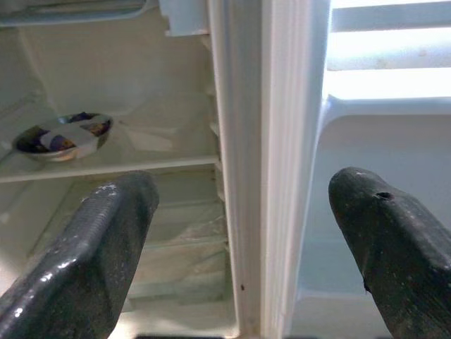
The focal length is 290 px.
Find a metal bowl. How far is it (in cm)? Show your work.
Pixel: (27, 144)
Edge pixels: (14, 149), (110, 129)
Span in pixels = sqrt((110 - 14)**2 + (149 - 129)**2) = 98 px
Physical span ~ 15.5 cm
Distance from the camera = focal length * physical span / span in pixels = 290 * 15.5 / 98 = 45.9 cm
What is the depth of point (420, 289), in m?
0.06
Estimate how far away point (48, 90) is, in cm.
60.7
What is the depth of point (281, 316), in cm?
32.1
